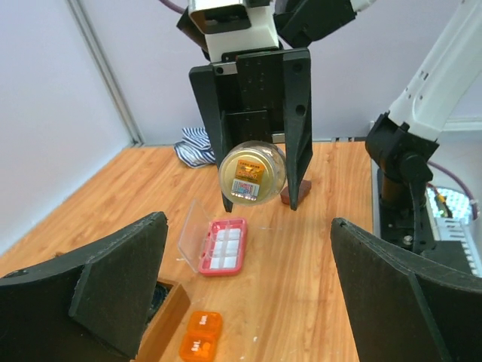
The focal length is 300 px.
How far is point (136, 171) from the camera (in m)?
0.78
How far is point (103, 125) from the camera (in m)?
0.88
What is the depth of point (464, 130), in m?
0.63
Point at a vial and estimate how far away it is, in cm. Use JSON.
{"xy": [253, 169], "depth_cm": 19.6}
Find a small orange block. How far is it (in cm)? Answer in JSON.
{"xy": [205, 323], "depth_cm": 36.4}
